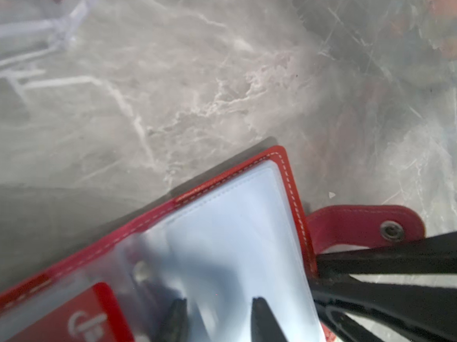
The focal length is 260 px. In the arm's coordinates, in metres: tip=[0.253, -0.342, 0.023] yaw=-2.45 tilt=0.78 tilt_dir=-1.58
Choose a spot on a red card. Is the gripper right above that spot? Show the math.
Red card: at (55, 341)
Where the gripper would land: (211, 306)
Error right in the picture: about -0.050 m
Error up in the picture: about 0.002 m
Picture right, in the arm's axes = (cos(yaw), sin(yaw)) = (cos(-2.45), sin(-2.45)) = (-0.770, -0.638)
Picture up, in the arm's axes = (-sin(yaw), cos(yaw)) = (0.638, -0.770)
Move = error right * picture right + error up * picture up = -0.050 * (-0.770, -0.638) + 0.002 * (0.638, -0.770) = (0.040, 0.030) m
Target = tip + move = (0.253, -0.342) + (0.040, 0.030) = (0.293, -0.312) m
Length of the move = sqrt(0.040^2 + 0.030^2) = 0.050 m
Lined up (within 0.02 m)? 0.050 >= 0.02, so no
